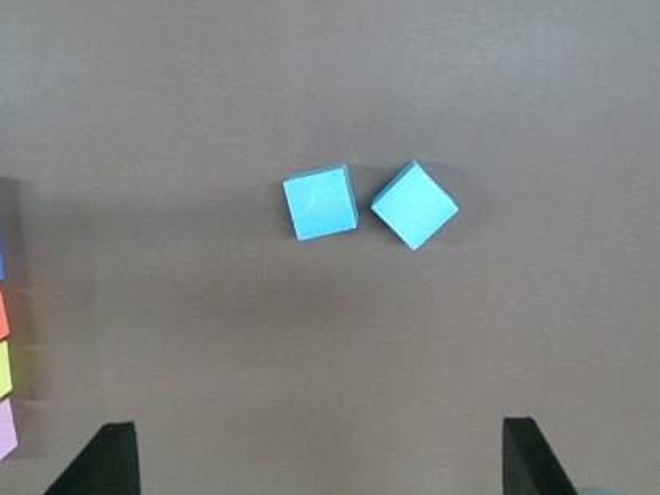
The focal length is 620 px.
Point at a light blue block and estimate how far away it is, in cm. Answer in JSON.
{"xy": [413, 203], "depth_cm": 60.1}
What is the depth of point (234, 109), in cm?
64.8
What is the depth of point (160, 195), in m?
0.67
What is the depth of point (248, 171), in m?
0.66
